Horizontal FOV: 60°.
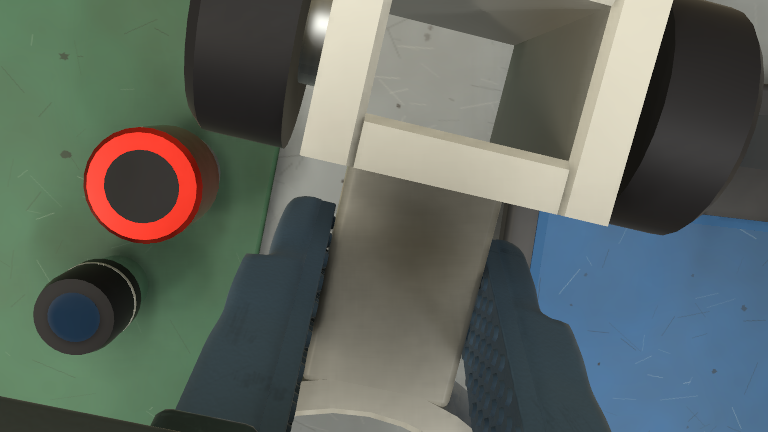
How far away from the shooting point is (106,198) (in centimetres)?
26.9

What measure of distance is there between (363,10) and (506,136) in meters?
0.057

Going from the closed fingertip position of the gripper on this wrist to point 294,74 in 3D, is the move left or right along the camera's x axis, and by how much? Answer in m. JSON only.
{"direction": "left", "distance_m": 0.018}

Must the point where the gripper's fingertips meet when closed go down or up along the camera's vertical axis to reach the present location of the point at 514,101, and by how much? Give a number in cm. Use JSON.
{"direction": "up", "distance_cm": 3.4}

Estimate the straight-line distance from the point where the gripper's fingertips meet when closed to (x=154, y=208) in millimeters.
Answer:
153

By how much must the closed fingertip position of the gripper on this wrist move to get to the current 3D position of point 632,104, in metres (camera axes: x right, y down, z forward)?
(0.033, -0.026, -0.056)

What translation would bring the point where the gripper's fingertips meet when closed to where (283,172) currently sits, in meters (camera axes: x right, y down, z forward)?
(-0.055, -0.032, 0.188)

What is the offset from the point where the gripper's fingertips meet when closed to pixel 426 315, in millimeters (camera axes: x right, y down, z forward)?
(5, 11, -17)

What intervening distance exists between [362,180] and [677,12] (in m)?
0.062

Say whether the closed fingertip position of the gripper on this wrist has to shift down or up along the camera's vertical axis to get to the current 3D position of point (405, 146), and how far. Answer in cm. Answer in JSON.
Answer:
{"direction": "up", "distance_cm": 1.9}

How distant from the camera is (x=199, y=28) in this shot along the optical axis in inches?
3.78

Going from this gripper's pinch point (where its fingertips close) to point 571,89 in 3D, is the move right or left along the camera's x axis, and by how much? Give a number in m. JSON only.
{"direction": "right", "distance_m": 0.026}

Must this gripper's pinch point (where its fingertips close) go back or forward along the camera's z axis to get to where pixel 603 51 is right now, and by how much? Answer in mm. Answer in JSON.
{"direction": "back", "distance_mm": 56}

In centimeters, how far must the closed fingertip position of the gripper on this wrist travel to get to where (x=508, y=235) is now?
19.0

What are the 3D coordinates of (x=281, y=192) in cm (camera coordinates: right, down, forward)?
(-5.3, -1.2, 34.2)

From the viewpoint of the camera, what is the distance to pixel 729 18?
10.6 centimetres

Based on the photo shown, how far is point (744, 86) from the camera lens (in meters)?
0.101

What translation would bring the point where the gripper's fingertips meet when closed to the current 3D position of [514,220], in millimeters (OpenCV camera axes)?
(62, -7, 179)

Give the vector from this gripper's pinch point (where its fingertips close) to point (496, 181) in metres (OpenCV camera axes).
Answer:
(0.013, -0.014, -0.055)

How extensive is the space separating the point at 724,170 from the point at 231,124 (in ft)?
0.258
